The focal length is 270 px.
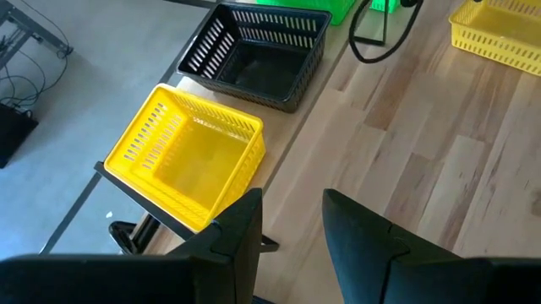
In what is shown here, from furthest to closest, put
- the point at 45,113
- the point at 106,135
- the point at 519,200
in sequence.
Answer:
the point at 45,113 > the point at 106,135 > the point at 519,200

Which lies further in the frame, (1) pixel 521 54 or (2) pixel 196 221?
(1) pixel 521 54

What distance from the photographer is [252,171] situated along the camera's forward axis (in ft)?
0.941

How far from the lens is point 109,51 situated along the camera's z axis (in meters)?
2.281

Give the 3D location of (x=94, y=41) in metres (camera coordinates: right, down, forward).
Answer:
(-1.581, -0.999, 2.400)

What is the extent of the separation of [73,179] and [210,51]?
1.961 m

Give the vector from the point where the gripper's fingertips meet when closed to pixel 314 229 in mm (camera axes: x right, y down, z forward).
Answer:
(52, 91, 292)

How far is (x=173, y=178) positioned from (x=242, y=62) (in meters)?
0.187

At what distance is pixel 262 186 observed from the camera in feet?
0.954

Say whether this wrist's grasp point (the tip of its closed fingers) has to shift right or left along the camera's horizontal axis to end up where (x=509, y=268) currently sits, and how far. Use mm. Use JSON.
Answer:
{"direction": "right", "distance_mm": 21}

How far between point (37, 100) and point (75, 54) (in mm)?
512

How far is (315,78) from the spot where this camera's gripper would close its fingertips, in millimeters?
242

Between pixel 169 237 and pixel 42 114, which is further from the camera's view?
pixel 42 114

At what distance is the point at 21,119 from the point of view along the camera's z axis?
2.065m

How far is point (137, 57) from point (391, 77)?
2194mm

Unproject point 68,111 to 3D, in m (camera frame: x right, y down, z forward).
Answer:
(-1.618, -0.343, 2.142)

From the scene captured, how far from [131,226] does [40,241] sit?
5.798 feet

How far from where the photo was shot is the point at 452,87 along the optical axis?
16.35 inches

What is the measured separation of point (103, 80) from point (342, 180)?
2.342 m

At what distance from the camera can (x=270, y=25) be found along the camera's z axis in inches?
14.02

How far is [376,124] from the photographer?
43.2cm

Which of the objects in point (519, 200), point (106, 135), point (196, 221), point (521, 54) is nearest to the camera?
point (196, 221)

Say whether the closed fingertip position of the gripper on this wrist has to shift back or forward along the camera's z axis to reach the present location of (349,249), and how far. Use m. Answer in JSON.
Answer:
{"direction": "back", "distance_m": 0.030}

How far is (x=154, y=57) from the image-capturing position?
2070 mm

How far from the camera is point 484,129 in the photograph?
0.379 metres

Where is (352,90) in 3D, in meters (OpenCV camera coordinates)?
(0.136, -0.109, 0.467)

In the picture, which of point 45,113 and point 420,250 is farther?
point 45,113
